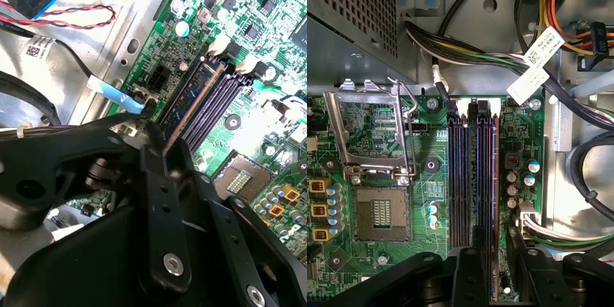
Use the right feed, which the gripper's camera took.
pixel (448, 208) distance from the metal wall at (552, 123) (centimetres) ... 10
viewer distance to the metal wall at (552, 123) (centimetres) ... 18
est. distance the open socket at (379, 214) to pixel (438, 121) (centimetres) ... 8
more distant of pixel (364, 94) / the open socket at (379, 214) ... open socket at (379, 214)
